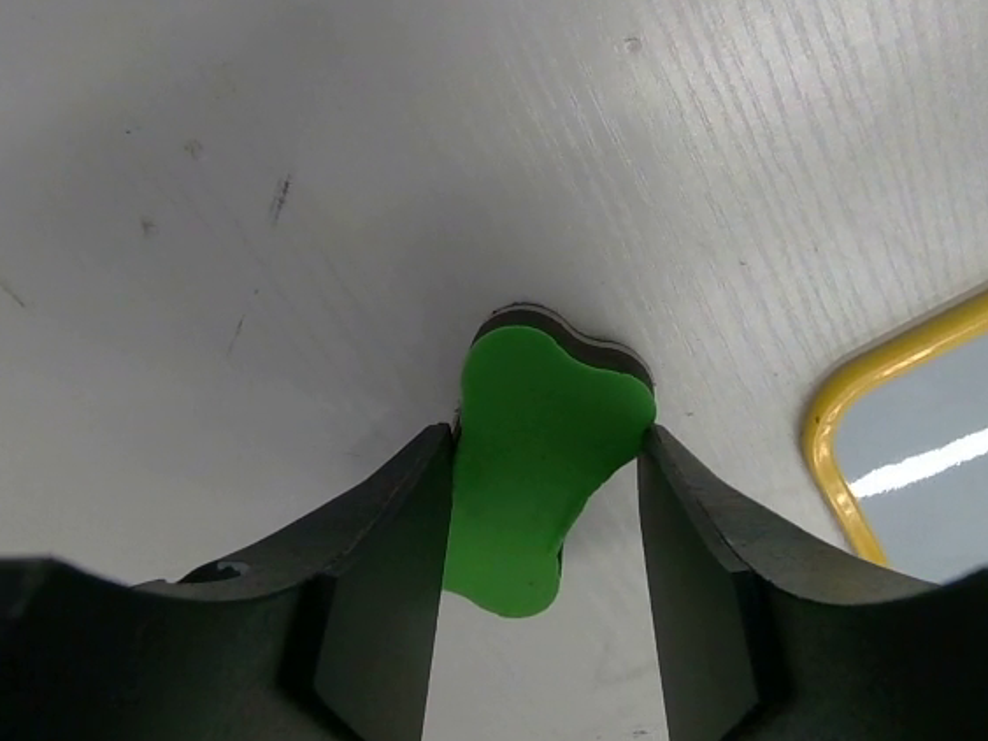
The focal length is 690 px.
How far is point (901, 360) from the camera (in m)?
0.15
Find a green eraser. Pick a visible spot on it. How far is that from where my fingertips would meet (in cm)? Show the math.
Where the fingertips would meet: at (545, 439), depth: about 14.9 cm
Green eraser: at (558, 401), depth: about 14.1 cm
Ahead = object depth - fingertip depth = 14.1 - 14.9 = -0.8 cm
Right of the fingertips: about 0.3 cm
Down from the fingertips: about -0.9 cm
Distance = sqrt(ahead^2 + right^2 + down^2) = sqrt((-0.8)^2 + 0.3^2 + (-0.9)^2) = 1.2 cm
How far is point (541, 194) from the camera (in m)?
0.14
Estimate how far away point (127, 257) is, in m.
0.14
